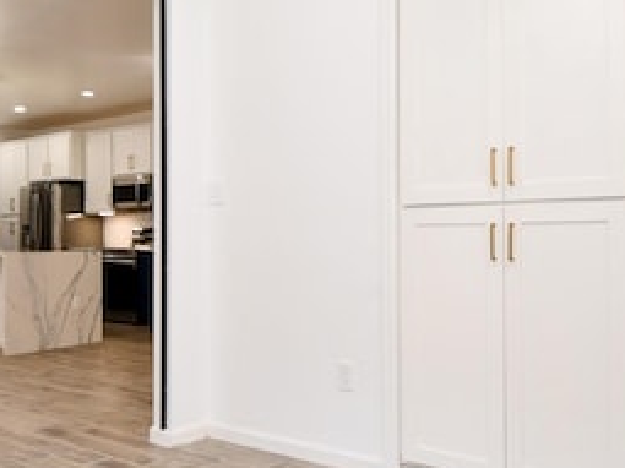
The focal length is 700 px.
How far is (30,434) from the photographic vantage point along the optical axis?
3.60 m

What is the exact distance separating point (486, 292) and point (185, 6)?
2102mm

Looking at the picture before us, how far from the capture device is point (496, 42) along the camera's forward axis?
9.39ft

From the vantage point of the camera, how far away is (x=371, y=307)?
3.16 meters

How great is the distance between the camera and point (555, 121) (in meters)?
2.74

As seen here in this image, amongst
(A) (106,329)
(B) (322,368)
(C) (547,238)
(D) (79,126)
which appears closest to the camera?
(C) (547,238)

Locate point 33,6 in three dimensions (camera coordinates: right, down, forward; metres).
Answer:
(-2.12, -1.72, 5.05)

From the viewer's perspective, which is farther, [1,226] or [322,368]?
[1,226]

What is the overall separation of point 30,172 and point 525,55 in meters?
8.51

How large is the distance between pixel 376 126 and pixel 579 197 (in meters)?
0.89

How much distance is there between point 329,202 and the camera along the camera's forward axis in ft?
10.8

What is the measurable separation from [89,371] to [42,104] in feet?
15.0

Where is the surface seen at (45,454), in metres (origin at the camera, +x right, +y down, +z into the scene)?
(-1.31, 1.07, 3.28)

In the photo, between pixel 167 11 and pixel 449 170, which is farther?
pixel 167 11

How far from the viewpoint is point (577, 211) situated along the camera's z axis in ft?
8.87

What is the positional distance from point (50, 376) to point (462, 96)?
388 cm

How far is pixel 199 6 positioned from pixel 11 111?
21.1 ft

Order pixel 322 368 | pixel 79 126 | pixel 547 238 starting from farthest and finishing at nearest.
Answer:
pixel 79 126, pixel 322 368, pixel 547 238

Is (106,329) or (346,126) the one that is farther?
(106,329)

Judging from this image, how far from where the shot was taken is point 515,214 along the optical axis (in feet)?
9.27

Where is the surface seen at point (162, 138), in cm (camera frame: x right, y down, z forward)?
(-78, -49, 353)

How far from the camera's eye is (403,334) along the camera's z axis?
10.2ft

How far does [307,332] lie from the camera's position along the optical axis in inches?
132
